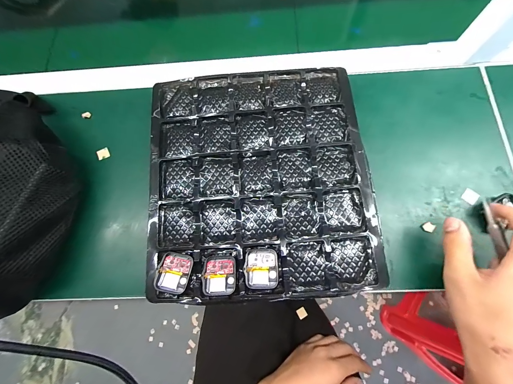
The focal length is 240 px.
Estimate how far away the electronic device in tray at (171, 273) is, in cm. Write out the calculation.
Edge pixels: (179, 253), (168, 293)
Physical span ≈ 4.7 cm
Span in pixels = √((179 − 168)² + (293 − 253)²) = 41 px
Distance from the camera = focal length × physical span / span in pixels = 240 × 4.7 / 41 = 27.5 cm
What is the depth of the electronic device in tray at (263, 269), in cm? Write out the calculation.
Edge pixels: (261, 248), (261, 289)
Physical span ≈ 4.6 cm
Span in pixels = 289 − 248 = 41 px
Distance from the camera = focal length × physical span / span in pixels = 240 × 4.6 / 41 = 26.9 cm
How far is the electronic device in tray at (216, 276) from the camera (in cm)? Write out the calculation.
Edge pixels: (218, 256), (218, 296)
Physical span ≈ 4.4 cm
Span in pixels = 296 − 256 = 40 px
Distance from the camera = focal length × physical span / span in pixels = 240 × 4.4 / 40 = 26.4 cm
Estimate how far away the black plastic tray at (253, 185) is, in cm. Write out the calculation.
Edge pixels: (149, 185), (373, 185)
Physical span ≈ 27.8 cm
Span in pixels = 373 − 149 = 224 px
Distance from the camera = focal length × physical span / span in pixels = 240 × 27.8 / 224 = 29.8 cm
